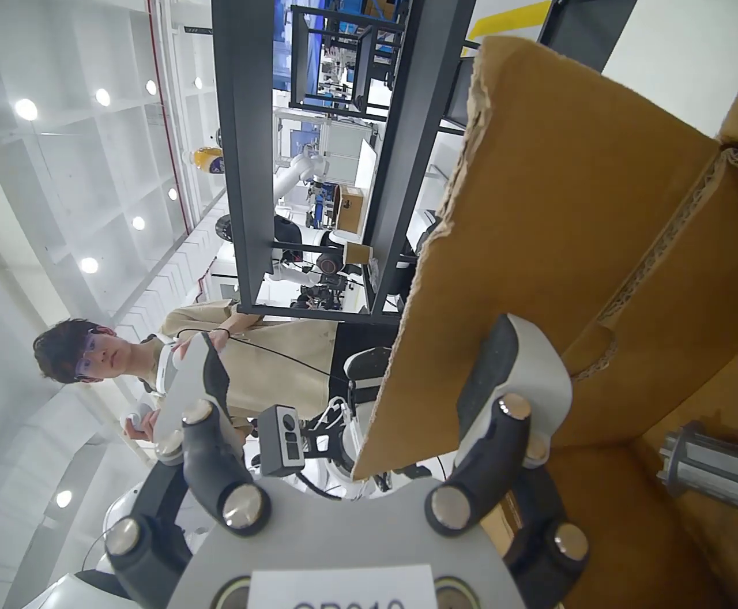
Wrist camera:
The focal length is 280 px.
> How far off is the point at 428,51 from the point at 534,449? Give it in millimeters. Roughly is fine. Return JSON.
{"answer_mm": 674}
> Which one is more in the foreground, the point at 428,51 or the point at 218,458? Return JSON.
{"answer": "point at 218,458"}
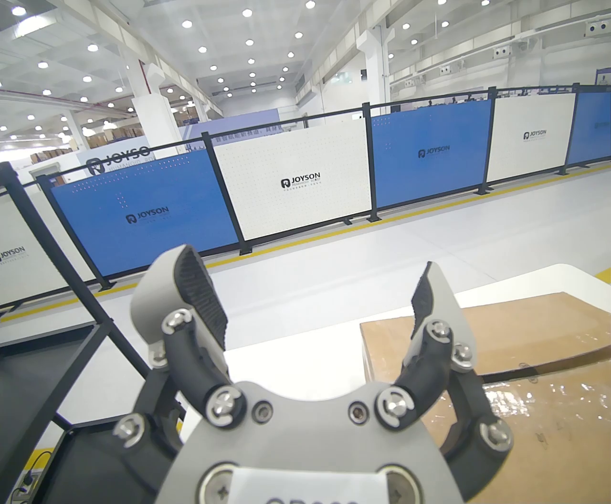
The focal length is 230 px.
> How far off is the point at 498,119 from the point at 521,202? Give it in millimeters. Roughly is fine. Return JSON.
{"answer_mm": 942}
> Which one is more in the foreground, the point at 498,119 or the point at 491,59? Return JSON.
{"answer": "point at 498,119"}
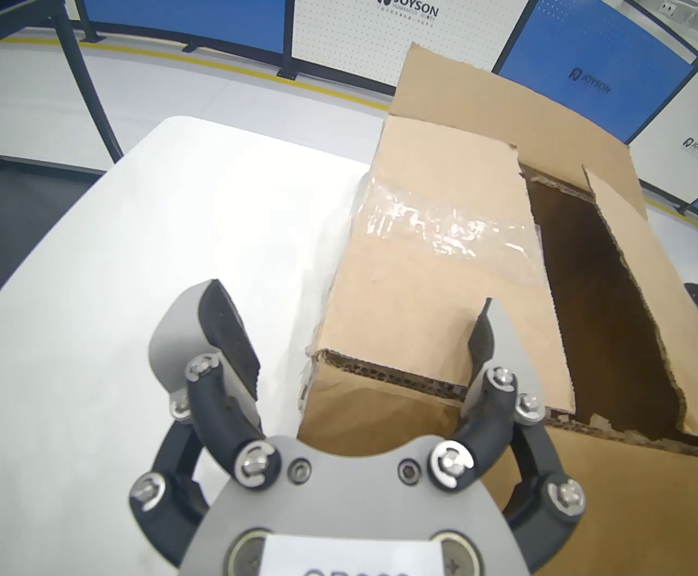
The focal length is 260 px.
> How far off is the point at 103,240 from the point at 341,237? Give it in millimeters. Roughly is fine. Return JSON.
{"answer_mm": 276}
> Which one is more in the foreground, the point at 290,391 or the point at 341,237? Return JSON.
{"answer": "point at 290,391"}
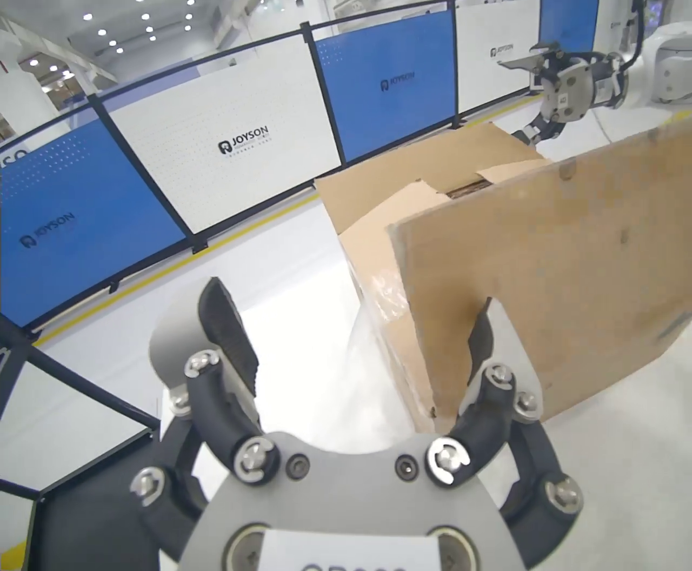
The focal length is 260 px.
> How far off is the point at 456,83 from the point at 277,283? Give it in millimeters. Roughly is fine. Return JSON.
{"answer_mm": 2750}
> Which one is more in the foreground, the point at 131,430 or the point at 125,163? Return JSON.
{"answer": "point at 131,430"}
